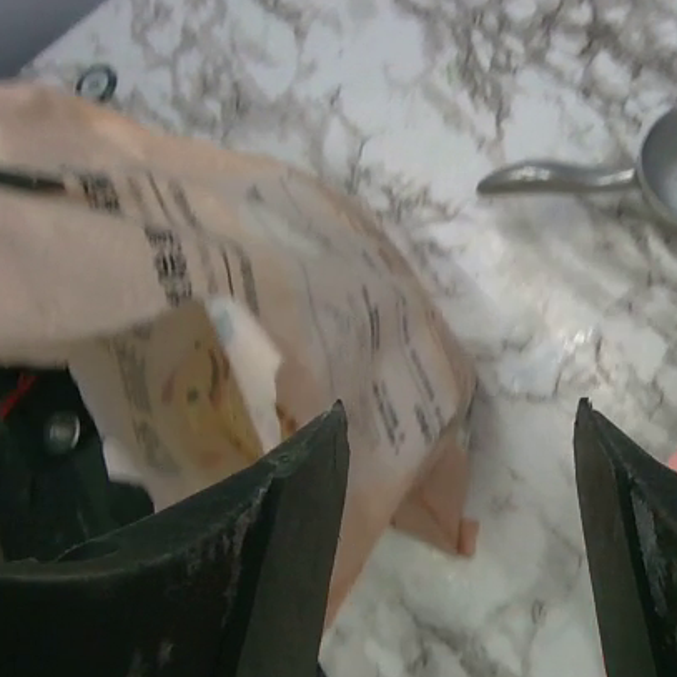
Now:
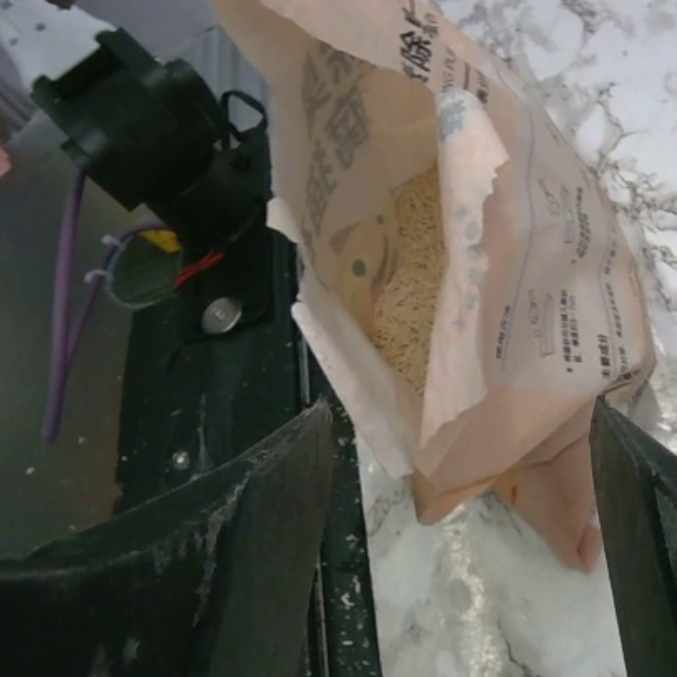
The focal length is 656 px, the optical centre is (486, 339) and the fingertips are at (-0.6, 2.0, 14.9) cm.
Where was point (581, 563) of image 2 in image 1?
[461, 553]
